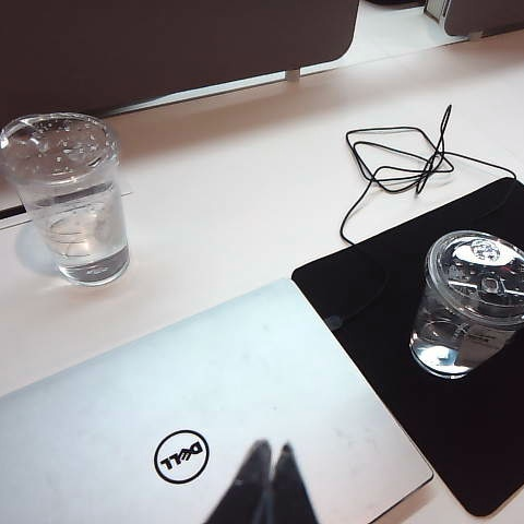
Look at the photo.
Question: From the jaws, how far left or right is the droplet-covered lid located at (486, 278) (centimeters)?
Answer: right by 13.6

Question: Right or left: which way to slide the gripper toward the cup located at (59, 157)?
Answer: left

Question: How far must the end effector move forward until its tips are level with the droplet-covered lid located at (486, 278) (centimeters)?
Answer: 27.3

